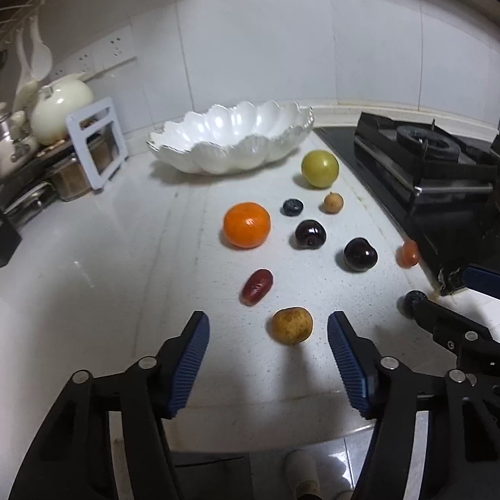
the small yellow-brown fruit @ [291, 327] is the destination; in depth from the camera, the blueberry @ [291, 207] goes closer
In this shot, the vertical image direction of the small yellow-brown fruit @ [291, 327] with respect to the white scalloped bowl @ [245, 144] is down.
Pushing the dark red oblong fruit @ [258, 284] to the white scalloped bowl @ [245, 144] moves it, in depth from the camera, farther
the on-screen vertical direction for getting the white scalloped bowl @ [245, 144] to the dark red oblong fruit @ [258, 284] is down
